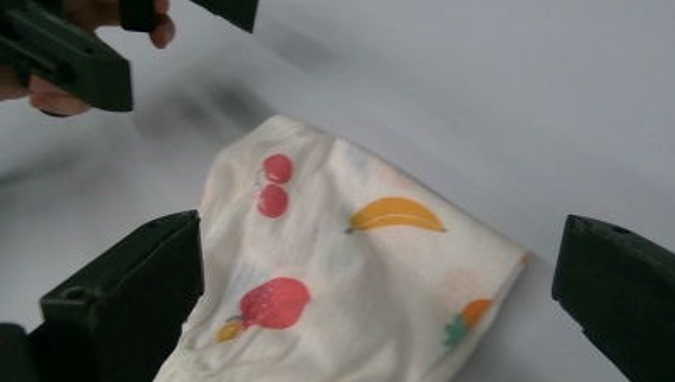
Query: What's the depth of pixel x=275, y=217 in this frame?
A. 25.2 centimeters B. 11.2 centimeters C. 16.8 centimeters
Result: C.
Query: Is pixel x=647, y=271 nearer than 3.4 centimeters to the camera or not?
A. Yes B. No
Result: B.
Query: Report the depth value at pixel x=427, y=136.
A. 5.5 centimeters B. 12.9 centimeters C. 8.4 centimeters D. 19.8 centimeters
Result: D.
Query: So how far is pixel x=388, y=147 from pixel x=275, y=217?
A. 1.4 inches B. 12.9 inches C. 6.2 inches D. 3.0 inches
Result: D.
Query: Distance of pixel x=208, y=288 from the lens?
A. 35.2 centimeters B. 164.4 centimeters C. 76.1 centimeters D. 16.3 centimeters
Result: D.
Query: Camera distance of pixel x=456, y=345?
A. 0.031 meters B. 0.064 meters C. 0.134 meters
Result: C.
